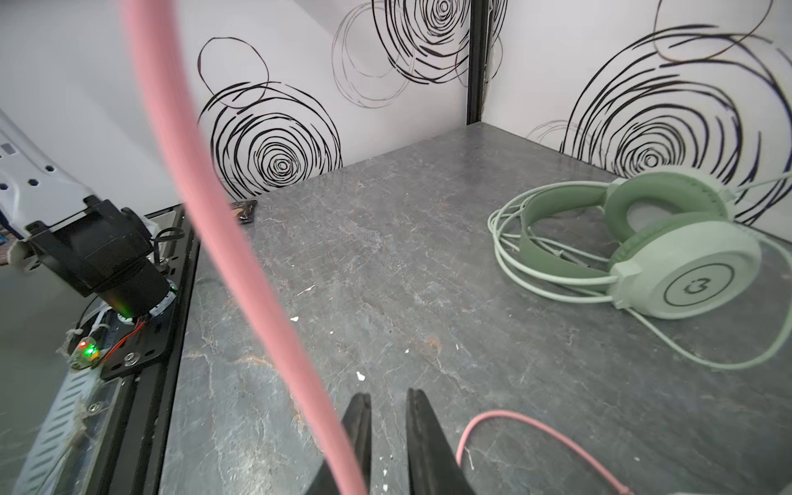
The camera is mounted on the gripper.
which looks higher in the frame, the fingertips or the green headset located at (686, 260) the green headset located at (686, 260)
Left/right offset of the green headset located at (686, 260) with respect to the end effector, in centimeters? right: 25.2 centimeters
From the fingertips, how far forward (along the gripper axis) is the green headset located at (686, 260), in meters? 0.136 meters
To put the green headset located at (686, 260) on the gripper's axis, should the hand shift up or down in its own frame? down
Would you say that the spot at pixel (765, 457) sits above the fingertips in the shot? no
